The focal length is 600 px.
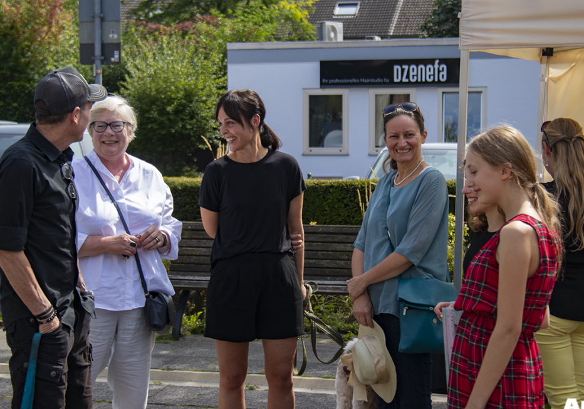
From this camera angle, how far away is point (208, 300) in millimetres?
3095

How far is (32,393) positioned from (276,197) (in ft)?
4.57

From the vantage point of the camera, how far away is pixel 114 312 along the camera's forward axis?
3052 mm

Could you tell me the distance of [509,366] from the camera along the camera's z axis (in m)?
2.06

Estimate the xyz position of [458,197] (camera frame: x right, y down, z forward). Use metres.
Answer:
(0.99, -0.04, 3.58)

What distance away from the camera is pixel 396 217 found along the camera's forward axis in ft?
9.72

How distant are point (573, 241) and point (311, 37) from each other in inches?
1162

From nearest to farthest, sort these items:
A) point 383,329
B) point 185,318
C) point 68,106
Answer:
point 68,106, point 383,329, point 185,318

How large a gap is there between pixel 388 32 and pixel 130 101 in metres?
15.6

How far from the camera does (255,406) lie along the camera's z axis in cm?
400

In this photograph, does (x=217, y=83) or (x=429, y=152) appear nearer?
(x=429, y=152)

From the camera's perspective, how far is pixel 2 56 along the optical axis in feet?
78.6

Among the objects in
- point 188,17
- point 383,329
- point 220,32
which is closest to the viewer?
point 383,329

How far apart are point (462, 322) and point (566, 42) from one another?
1.81 meters

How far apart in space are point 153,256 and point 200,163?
1881 centimetres

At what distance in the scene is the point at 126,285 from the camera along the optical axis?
10.1ft

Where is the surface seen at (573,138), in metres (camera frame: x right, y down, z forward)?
(1.48, -0.34, 3.15)

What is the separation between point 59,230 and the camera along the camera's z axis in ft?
8.16

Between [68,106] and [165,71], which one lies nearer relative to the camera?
[68,106]

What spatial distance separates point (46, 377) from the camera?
2390 mm

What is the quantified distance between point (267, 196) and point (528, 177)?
1299mm

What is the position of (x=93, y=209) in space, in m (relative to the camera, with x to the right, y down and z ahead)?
(-1.02, 0.03, 3.07)

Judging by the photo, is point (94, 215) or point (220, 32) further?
point (220, 32)
